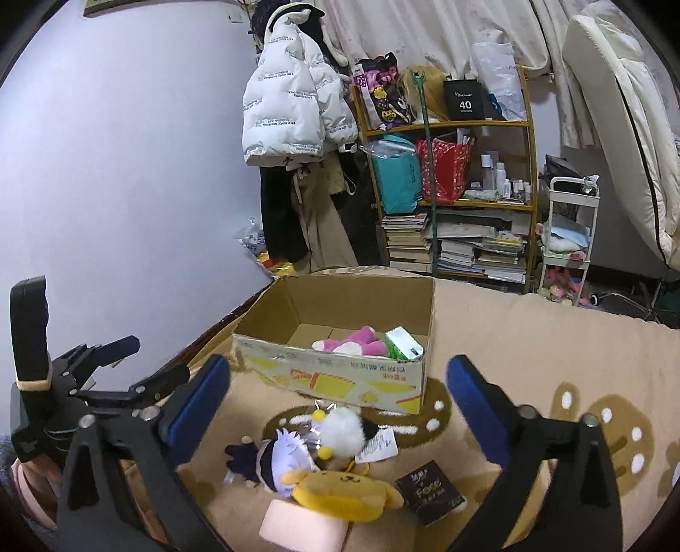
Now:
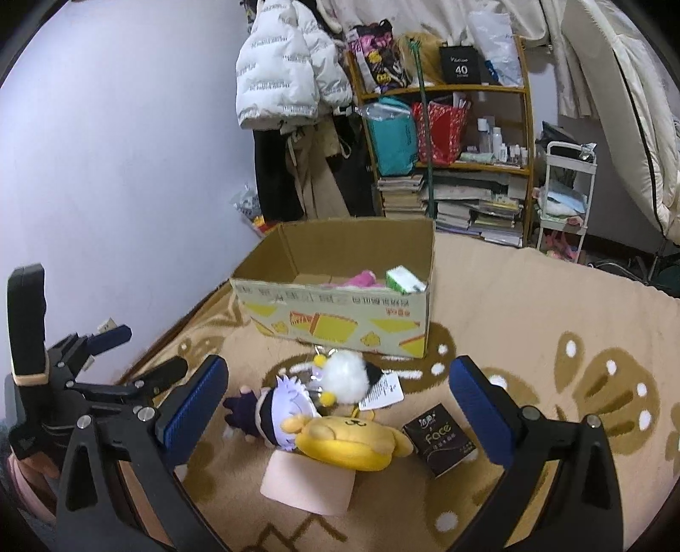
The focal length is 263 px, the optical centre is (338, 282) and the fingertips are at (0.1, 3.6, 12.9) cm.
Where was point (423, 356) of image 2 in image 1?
[419, 412]
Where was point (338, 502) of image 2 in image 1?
[331, 547]
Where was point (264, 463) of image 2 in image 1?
[264, 508]
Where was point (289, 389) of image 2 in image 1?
[288, 442]
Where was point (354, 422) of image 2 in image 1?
[348, 478]
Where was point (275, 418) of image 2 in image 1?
[275, 468]
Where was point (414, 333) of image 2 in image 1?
[410, 394]
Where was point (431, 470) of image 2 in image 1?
[420, 521]
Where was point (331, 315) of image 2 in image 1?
[330, 375]
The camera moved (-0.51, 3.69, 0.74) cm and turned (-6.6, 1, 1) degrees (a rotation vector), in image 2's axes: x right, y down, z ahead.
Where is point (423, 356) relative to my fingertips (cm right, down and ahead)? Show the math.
Match in image 1: (419, 412)
Lens distortion: too large to triangulate
Depth: about 29.6 cm
Right of the camera: about 10.1 cm
Down from the camera: about 8.9 cm
Offset = (right, down, depth) - fingertips = (10.1, 8.9, 29.6) - (0.1, 3.6, 12.9) = (10.0, 5.3, 16.7) cm
Between the fingers? no
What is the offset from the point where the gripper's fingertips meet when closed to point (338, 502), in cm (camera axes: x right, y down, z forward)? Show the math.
Match in image 1: (331, 547)
Lens distortion: too large to triangulate
Depth: about 16.7 cm
Right of the camera: about 0.0 cm
Down from the camera: about 18.9 cm
Offset = (right, down, depth) - fingertips = (0.0, 18.9, 16.7) - (0.1, 3.6, 12.9) = (-0.1, 15.3, 3.8) cm
Between the fingers? no
